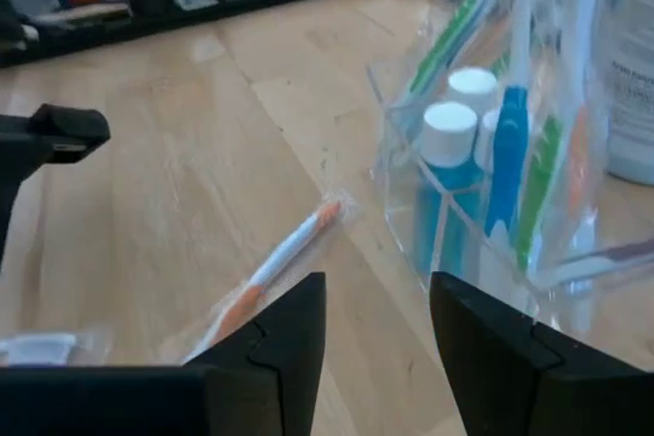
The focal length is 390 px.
Would a leftward move of the gripper carry it toward the station near (497, 170)?
a: Yes b: No
b
Please state whether the station near (497, 170) is down or up from the orange-tipped wrapped brush near (268, 273) in the image frame.
a: up b: down
a
The station near (497, 170) is the target. Which way does the orange-tipped wrapped brush near (268, 273) have to move in the image to reach it, right or left?
a: left b: right
b
Is the orange-tipped wrapped brush near (268, 273) farther from the camera than the station near (497, 170)? Choose farther if so, closer if not.
a: closer b: farther
b
